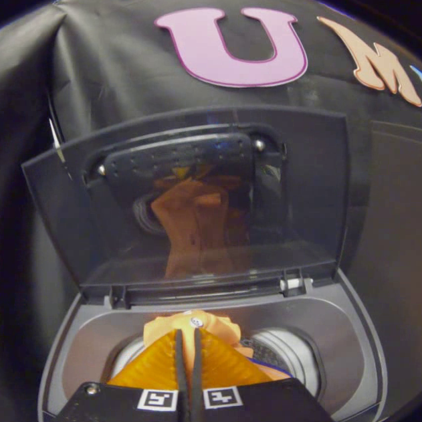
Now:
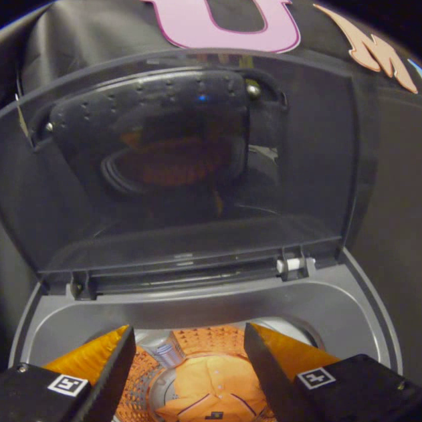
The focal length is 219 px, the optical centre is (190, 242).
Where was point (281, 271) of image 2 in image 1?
[283, 289]
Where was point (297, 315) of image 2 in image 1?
[297, 326]
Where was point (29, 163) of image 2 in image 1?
[80, 197]
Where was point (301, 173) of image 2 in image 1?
[298, 210]
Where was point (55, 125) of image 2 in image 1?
[108, 172]
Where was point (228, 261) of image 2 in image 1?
[240, 279]
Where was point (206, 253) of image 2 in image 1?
[223, 274]
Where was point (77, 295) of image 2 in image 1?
[114, 305]
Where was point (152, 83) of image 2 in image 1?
[183, 145]
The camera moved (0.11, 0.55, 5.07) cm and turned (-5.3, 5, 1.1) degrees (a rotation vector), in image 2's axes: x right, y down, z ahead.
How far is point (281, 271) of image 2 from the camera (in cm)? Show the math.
Same point in image 1: (283, 289)
Lens distortion: too large to triangulate
Depth ~ 20.0 cm
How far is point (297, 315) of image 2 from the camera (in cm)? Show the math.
Same point in image 1: (297, 326)
Lens distortion: too large to triangulate
Depth ~ 21.5 cm
